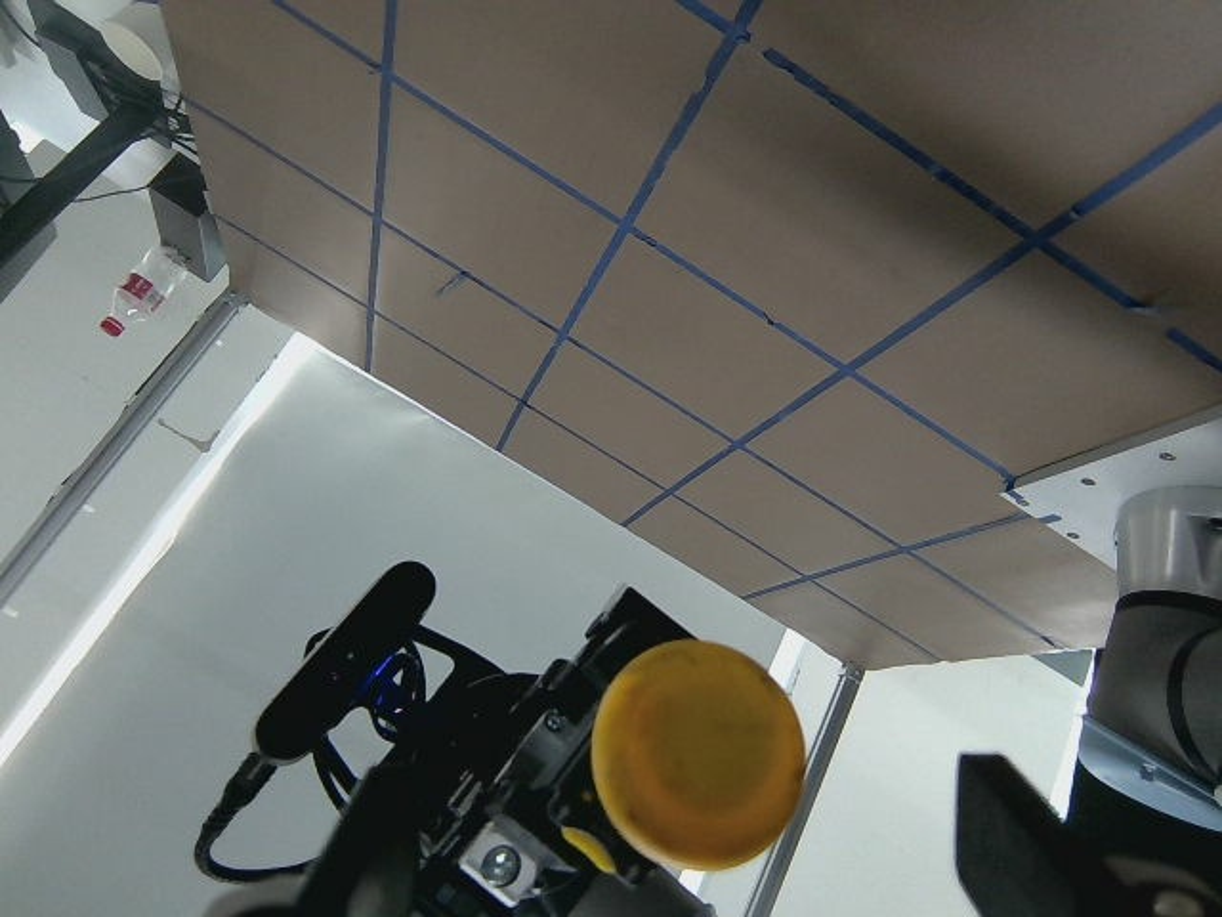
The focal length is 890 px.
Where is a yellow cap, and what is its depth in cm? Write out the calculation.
Position in the image: (697, 755)
Edges: (685, 865), (711, 643)
Span in pixels = sqrt((711 - 685)^2 + (865 - 643)^2) = 224 px
True span ≈ 3.9 cm
Depth = focal length * true span / span in pixels = 890 * 3.9 / 224 = 15.5 cm
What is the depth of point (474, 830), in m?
0.243
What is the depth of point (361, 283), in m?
1.133
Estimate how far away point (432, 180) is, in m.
0.858
